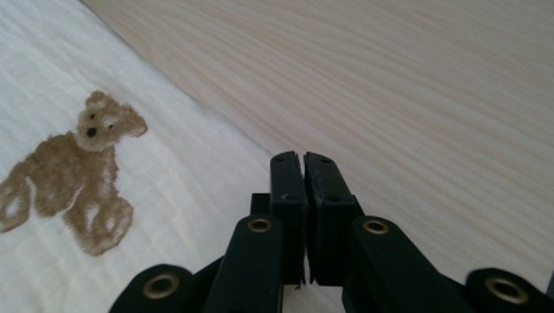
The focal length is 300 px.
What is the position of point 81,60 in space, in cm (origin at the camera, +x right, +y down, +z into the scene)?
(-12.3, -6.0, 18.4)

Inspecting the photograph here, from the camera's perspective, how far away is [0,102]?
165 millimetres

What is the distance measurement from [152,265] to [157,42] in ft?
0.47

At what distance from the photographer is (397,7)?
229mm

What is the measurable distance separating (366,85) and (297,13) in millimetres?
80

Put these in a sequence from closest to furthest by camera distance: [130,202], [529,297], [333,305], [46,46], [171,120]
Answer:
[529,297], [333,305], [130,202], [171,120], [46,46]

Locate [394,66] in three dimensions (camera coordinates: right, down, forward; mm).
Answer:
(76, -58, 195)

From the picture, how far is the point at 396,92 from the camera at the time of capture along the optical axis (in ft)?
0.60

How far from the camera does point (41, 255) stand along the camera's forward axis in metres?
0.12

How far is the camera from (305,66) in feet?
0.63

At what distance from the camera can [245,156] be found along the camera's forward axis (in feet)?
0.51

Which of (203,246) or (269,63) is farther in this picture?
(269,63)

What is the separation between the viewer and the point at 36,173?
144 mm

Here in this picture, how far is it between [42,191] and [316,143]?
0.14 meters

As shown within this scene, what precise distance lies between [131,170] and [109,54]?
3.51 inches

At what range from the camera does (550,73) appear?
200mm

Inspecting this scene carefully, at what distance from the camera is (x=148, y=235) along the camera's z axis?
13.2 centimetres

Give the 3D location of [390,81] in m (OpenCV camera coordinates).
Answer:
(0.070, -0.046, 0.188)

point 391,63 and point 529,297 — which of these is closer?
point 529,297

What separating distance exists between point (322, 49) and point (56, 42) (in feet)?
0.57

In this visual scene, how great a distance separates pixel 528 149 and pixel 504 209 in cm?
4.4

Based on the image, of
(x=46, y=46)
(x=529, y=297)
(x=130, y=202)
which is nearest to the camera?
(x=529, y=297)

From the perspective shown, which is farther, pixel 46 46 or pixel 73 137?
pixel 46 46
